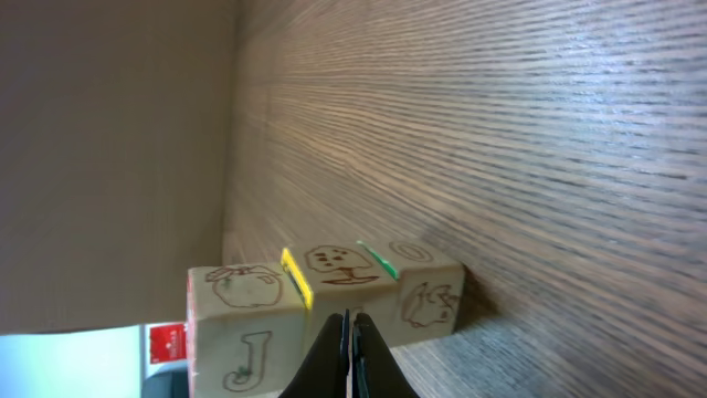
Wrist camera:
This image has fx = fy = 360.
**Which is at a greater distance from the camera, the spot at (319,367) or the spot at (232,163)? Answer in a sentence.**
The spot at (232,163) is further.

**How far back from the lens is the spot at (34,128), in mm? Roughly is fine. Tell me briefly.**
510 millimeters or so.

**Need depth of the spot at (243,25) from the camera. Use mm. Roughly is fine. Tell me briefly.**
Close to 524 millimeters.

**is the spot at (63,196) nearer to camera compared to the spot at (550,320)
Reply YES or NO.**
NO

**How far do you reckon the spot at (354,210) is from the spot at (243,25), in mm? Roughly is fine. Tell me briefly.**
About 439 millimeters.

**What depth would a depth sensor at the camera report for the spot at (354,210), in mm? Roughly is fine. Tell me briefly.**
Somewhere near 207 millimeters.

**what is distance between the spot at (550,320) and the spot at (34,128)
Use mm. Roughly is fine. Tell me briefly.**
Close to 667 millimeters.

